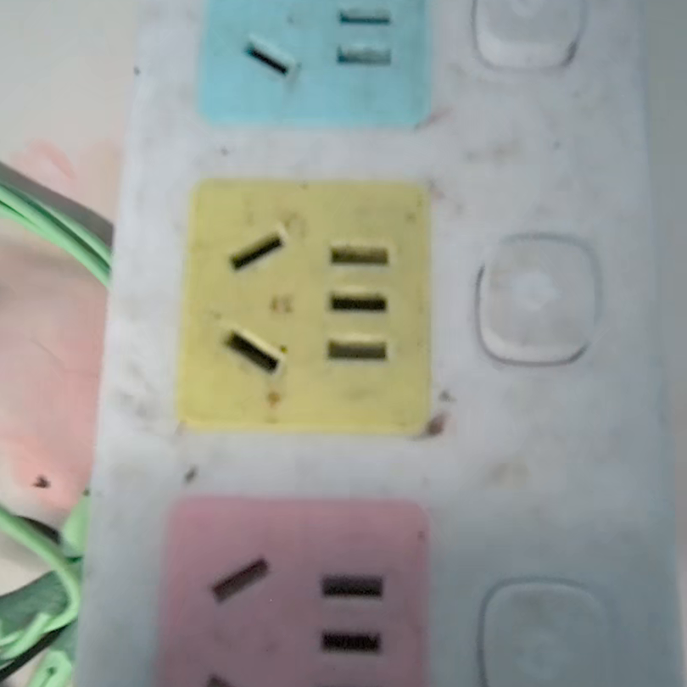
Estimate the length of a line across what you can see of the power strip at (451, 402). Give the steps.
Physical span ≈ 6.4 cm
Endpoints: (101, 402), (662, 402)
Span in pixels = 662 - 101 = 561 px
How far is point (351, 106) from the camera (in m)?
0.07
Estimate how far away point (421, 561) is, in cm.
6.1
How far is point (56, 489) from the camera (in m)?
0.17
